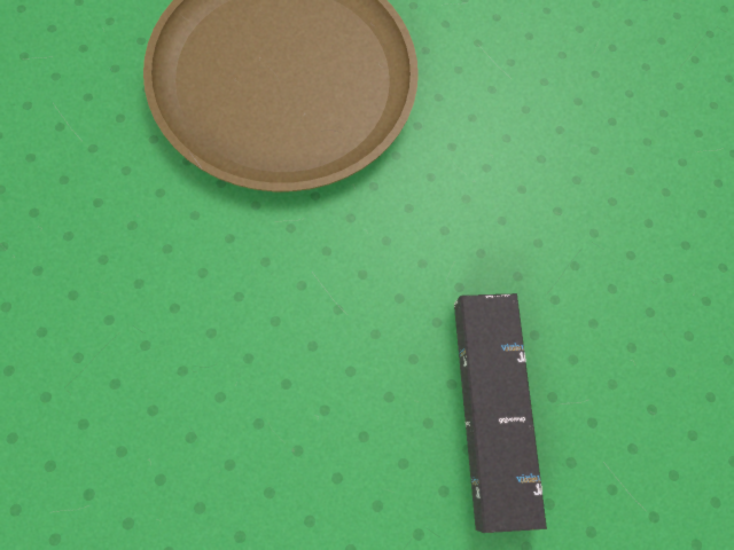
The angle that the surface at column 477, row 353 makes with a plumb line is 90 degrees.
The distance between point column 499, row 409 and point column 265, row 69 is 19.6 cm.
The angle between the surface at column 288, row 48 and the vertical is 90 degrees.
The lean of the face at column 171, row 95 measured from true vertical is 67 degrees.
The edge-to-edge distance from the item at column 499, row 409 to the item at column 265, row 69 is 7.4 cm.
